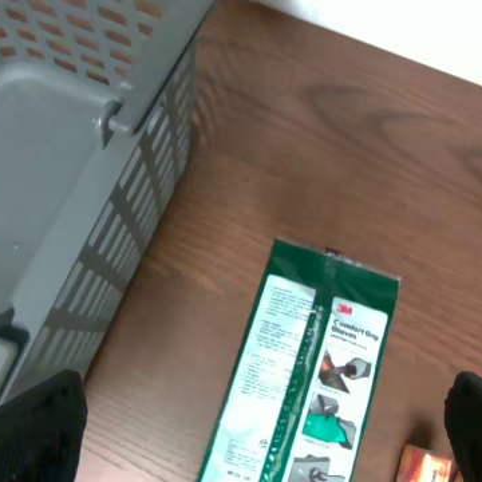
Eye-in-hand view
In tool terms, how much left/right and up/down until the tool tip points at the green packet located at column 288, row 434 (cm)? Answer: Translate 2.4 centimeters to the right and 26.5 centimeters down.
How far ahead of the fingertips, along the gripper's axis, is the green packet (cm)? Answer: Something like 21.1 centimeters.
